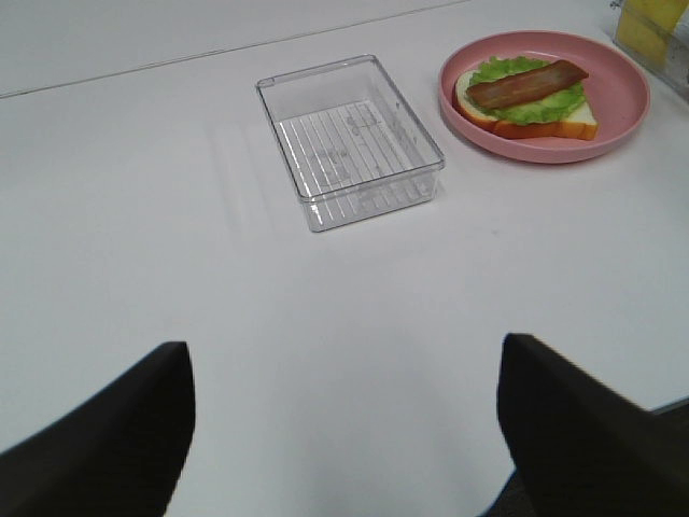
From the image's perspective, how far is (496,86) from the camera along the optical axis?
54.9 cm

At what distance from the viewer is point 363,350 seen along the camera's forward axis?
39.9 centimetres

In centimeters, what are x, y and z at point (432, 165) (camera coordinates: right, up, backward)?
(7.7, 6.0, -45.6)

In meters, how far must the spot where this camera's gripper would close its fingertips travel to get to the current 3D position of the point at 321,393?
0.270

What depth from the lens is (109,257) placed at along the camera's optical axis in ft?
1.549

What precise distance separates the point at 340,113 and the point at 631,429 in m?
0.540

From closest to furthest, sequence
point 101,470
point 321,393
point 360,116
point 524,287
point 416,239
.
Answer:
point 101,470
point 321,393
point 524,287
point 416,239
point 360,116

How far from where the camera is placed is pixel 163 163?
1.813 feet

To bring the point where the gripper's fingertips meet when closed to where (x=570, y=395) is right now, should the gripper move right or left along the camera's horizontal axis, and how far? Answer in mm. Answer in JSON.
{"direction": "right", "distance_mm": 38}

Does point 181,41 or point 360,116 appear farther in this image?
point 181,41

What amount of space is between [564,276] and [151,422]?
15.71 inches

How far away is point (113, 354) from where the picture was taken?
408mm

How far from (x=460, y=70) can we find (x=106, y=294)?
43.7cm

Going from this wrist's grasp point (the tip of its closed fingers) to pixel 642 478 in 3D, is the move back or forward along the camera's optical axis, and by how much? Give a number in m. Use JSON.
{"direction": "back", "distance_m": 0.052}

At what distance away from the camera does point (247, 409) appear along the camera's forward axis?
0.374 m

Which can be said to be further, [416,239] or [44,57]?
[44,57]

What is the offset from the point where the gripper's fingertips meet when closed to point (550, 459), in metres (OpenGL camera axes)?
(0.038, -0.009, 0.024)

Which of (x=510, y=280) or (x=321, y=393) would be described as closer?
(x=321, y=393)

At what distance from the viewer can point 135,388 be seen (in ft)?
0.308

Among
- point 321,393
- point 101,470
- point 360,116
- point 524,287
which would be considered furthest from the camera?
point 360,116

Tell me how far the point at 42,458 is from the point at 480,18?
745 mm

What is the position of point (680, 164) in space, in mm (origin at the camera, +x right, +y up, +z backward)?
(322, 67, -510)

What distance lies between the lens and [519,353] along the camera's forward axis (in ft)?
0.354

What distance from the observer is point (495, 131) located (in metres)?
0.538

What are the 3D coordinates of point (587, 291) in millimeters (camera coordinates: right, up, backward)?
(193, -44, -422)

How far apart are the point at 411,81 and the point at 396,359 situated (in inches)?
14.20
